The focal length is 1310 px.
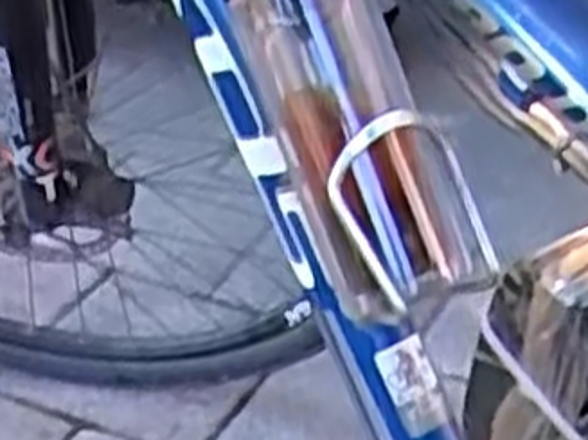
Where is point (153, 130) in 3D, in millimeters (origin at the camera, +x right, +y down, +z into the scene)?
(-118, -75, 1109)

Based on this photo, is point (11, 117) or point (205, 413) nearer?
point (11, 117)

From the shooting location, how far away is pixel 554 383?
50.7 centimetres

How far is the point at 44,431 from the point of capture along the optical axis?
1290mm

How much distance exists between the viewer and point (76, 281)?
1.479 metres

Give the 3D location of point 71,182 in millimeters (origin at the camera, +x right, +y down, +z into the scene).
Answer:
(-177, -30, 1050)

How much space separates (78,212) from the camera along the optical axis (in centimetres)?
105.7

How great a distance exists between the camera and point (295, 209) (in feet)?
2.278

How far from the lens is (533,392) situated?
524 millimetres

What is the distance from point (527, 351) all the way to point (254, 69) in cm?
23.2

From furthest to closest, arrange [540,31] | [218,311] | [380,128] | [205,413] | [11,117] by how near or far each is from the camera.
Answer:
[218,311] → [205,413] → [11,117] → [380,128] → [540,31]

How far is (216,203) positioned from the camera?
1.198 meters

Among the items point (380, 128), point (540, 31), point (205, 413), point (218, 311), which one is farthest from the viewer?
point (218, 311)

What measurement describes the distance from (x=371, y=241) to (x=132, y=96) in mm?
476

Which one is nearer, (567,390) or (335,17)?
(567,390)

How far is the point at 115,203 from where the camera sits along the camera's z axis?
1.048m

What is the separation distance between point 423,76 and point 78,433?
75.7cm

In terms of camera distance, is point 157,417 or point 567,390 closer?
point 567,390

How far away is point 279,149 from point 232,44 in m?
0.061

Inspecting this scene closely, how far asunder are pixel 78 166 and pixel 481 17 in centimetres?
61.4

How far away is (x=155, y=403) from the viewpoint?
4.363ft

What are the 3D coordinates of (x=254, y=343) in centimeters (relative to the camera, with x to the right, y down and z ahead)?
(-3.9, 12.2, 127.6)

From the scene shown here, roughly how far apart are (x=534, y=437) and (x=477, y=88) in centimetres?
14.7
